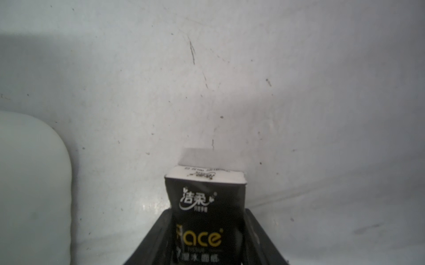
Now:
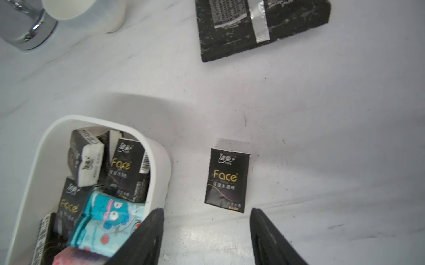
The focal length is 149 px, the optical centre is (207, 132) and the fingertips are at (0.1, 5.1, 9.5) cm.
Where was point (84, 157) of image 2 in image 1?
out of view
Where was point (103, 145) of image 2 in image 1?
out of view
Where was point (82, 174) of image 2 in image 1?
out of view
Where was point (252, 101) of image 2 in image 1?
[202, 6]
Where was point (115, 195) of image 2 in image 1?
out of view
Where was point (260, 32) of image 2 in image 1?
out of view
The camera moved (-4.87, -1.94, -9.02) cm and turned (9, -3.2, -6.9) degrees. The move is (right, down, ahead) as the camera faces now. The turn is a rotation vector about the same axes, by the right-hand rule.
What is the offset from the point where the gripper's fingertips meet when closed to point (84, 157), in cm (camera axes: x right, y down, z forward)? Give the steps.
Same point in image 1: out of view, so can't triangulate
Estimated depth ≈ 16.3 cm
Right of the camera = (x − centre x) × depth / focal length = (84 − 207) × 16.3 / 149 = -13.5 cm
Down from the camera = (y − centre y) × depth / focal length = (157 − 132) × 16.3 / 149 = 2.7 cm
Offset = (right, down, depth) − fingertips = (-13.5, 2.7, 16.3) − (0.1, 5.1, 9.5) = (-13.6, -2.4, 6.8) cm
Between the fingers? no
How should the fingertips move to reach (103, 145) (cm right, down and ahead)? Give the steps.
Same point in image 1: out of view, so can't triangulate
Estimated depth ≈ 17.4 cm
Right of the camera = (x − centre x) × depth / focal length = (103 − 207) × 17.4 / 149 = -12.1 cm
Down from the camera = (y − centre y) × depth / focal length = (145 − 132) × 17.4 / 149 = 1.5 cm
Offset = (right, down, depth) − fingertips = (-12.1, 1.5, 17.4) − (0.1, 5.1, 9.5) = (-12.2, -3.6, 7.9) cm
Between the fingers? no
